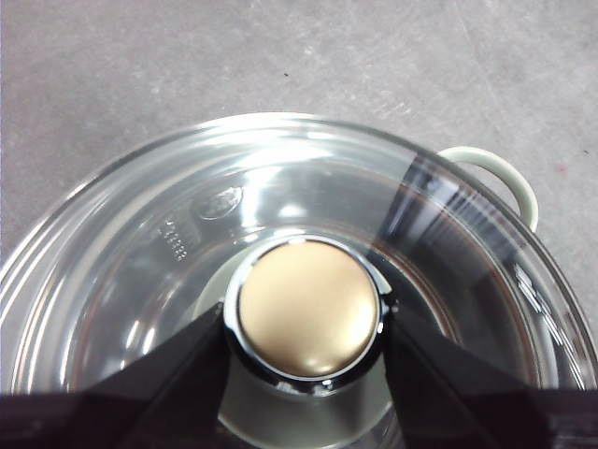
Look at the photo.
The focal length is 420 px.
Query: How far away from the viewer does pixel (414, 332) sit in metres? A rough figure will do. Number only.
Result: 0.10
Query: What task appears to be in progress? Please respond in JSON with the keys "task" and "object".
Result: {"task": "grasping or releasing a lid by its knob", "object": "transparent lid"}
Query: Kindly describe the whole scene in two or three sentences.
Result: A clear, round lid with a shiny-rimmed, tan-topped knob fills most of the view, and a pale looped handle protrudes beyond its edge at the right. Dark, blurred gripper fingers reach in from the bottom on either side of the knob. The surface in the background is a mottled grey.
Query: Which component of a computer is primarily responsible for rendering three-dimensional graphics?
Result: The graphics processing unit (GPU).
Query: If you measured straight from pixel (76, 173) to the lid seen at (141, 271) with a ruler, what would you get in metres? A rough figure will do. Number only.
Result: 0.23
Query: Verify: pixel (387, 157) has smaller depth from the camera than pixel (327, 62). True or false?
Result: True.
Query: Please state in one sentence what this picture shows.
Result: The picture shows a close view from above of a transparent glass lid with a round, tan-topped knob, resting on a grey surface or on cookware above it.
